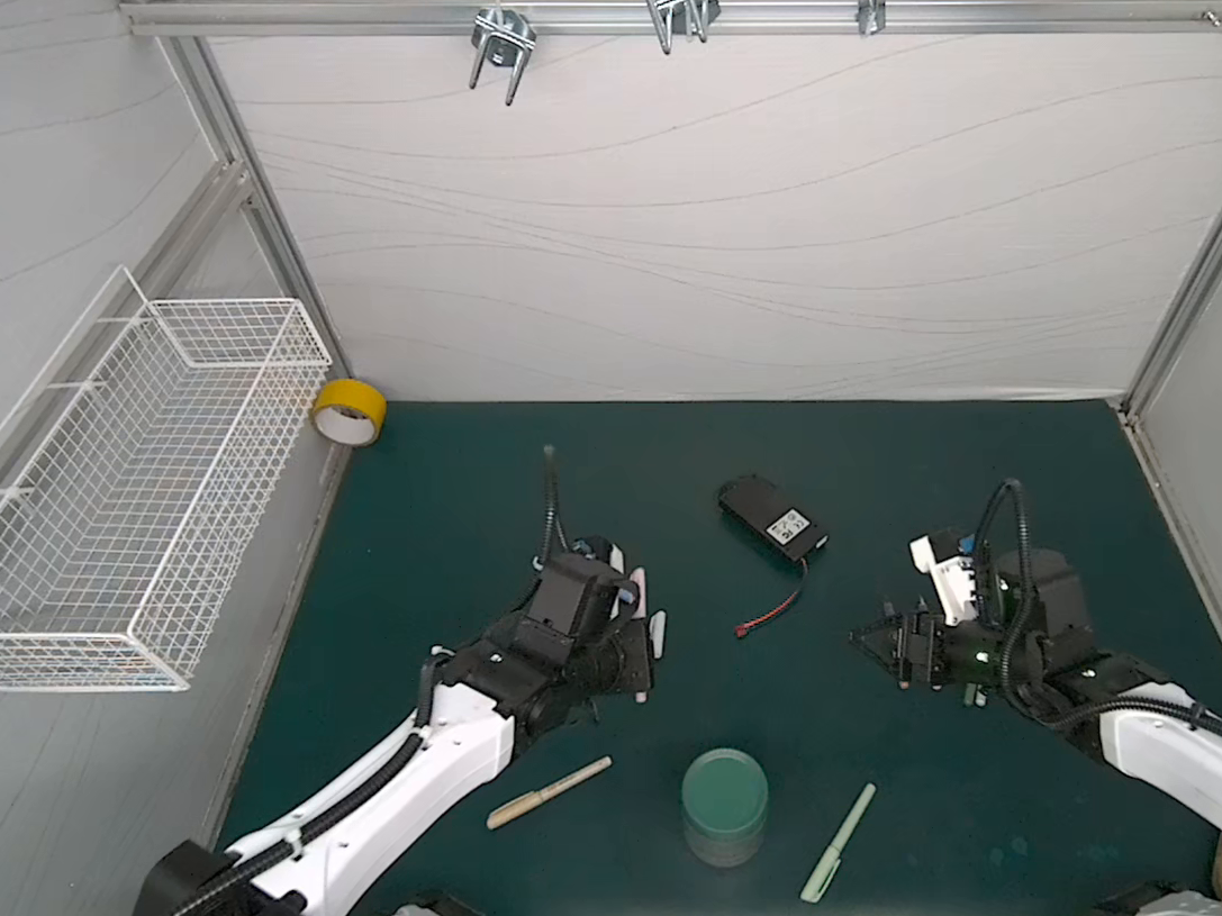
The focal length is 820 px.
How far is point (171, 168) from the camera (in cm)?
86.1
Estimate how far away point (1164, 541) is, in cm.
110.1
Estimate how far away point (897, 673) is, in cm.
76.8
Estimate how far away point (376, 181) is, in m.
0.99
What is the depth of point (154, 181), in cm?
83.6
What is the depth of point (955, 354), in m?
1.22
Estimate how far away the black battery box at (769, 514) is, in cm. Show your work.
True size ~ 15.9 cm
Opposite edges: (726, 476), (812, 552)
Size in pixels = sqrt((812 - 726)**2 + (552 - 476)**2) = 115 px
Distance = focal length * true size / size in pixels = 820 * 15.9 / 115 = 113.4 cm
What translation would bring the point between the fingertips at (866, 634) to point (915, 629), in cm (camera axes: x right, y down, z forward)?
3.1, -2.0, -8.2
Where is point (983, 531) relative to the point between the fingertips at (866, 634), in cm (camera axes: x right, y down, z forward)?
9.0, -11.3, -9.5
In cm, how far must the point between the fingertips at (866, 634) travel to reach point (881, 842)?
21.1
